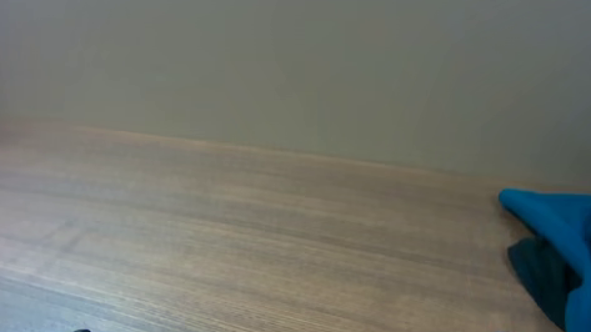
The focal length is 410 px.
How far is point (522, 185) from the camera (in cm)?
56.9
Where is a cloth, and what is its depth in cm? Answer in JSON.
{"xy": [550, 280], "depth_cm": 37.0}
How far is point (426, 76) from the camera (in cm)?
54.3
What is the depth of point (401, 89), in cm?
56.1
